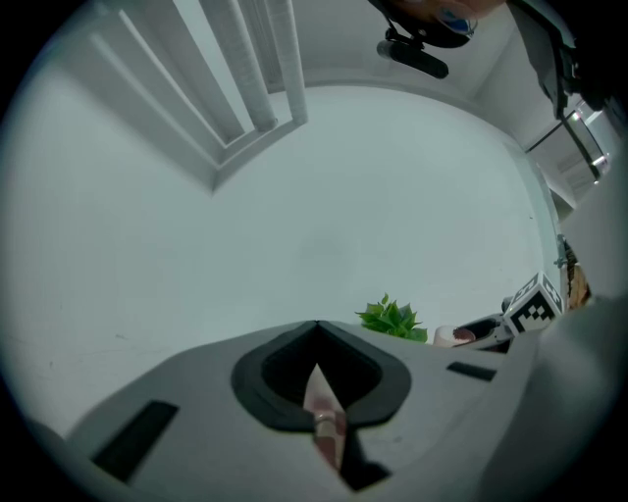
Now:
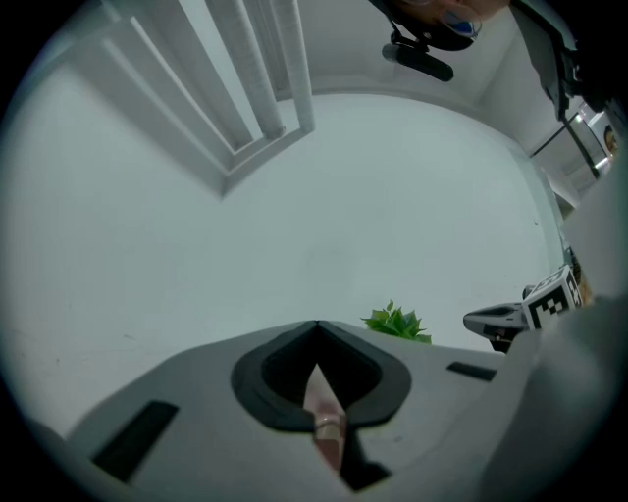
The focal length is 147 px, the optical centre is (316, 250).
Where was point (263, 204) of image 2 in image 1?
[255, 198]
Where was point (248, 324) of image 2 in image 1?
[242, 320]
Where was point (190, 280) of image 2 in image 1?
[182, 278]
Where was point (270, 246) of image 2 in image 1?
[262, 241]
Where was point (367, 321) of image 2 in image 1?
[362, 315]
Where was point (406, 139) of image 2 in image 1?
[401, 132]
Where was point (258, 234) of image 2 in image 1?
[250, 229]
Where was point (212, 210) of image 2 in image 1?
[203, 205]
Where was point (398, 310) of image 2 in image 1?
[393, 303]
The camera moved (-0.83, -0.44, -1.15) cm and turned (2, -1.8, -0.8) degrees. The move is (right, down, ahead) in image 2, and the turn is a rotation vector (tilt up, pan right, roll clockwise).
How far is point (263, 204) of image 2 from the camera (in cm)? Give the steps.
In image 1: (255, 198)
Lens distortion: small
Corrected for the turn = (255, 198) rotated by (-2, 1.8, 0.8) degrees = (262, 204)
Disparity in x = 262 − 263 = -1 px, too small to triangulate
Depth ≈ 67.0 cm
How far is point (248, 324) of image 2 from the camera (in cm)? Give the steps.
In image 1: (242, 320)
Lens distortion: too large to triangulate
Depth ≈ 56.2 cm
